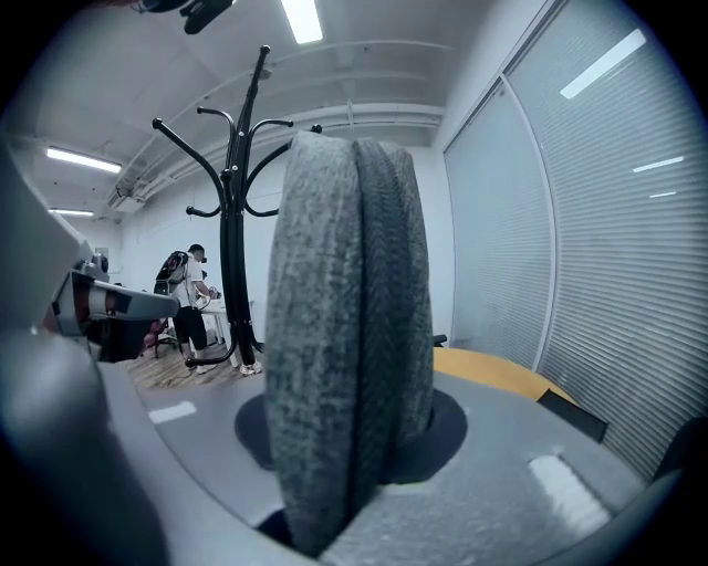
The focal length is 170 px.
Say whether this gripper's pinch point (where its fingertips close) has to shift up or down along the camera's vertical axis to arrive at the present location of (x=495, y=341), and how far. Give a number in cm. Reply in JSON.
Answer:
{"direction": "down", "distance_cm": 38.8}

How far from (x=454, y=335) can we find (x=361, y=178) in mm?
1944

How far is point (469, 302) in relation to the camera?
131.5 cm

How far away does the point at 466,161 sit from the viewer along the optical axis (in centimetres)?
109.7

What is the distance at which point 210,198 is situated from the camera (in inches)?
74.74

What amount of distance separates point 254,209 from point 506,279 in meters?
2.68

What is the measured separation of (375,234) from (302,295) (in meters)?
0.03

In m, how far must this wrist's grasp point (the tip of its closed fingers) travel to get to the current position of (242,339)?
0.33

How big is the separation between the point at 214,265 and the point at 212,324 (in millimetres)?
934

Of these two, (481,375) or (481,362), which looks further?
(481,362)

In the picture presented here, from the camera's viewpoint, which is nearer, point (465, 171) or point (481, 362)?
point (481, 362)

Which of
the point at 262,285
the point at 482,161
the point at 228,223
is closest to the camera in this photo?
the point at 228,223

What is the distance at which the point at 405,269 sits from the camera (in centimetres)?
6.3

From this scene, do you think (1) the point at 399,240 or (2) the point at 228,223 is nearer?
(1) the point at 399,240

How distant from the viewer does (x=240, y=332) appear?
1.046 feet

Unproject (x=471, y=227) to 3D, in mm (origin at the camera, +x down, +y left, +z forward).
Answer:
(-444, -988, 1210)

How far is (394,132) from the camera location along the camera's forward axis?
164.9 cm

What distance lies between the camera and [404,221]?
0.216ft

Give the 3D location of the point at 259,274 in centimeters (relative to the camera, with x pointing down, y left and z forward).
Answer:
(-6.6, 125.1, 203.2)

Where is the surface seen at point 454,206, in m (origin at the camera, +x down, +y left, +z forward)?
(-0.732, -0.988, 1.443)

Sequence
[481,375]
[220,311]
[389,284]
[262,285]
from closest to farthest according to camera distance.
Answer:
[389,284]
[481,375]
[220,311]
[262,285]

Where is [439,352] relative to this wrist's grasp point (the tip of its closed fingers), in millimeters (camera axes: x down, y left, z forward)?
(313, -438, 649)

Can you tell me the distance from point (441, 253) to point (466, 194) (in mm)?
625

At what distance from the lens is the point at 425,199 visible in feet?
5.34

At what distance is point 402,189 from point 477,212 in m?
1.49

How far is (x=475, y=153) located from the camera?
37.67 inches

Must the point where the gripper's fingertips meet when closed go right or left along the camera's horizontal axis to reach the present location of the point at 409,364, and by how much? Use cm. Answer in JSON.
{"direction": "right", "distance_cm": 2.9}
